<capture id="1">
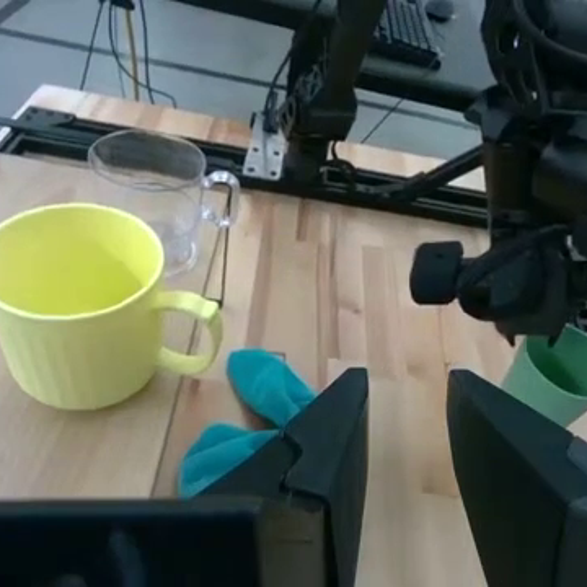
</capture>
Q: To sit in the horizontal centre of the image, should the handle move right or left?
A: right
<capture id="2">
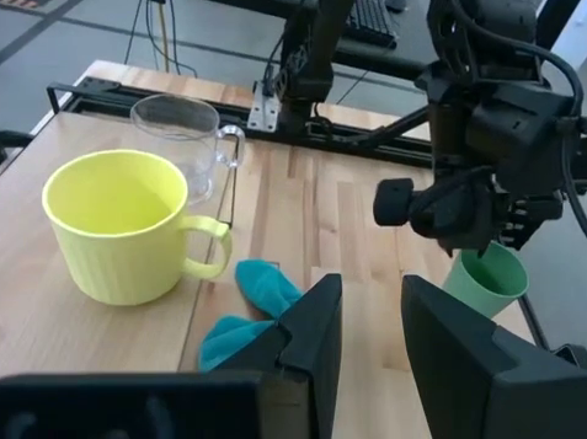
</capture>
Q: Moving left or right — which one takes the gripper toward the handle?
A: left
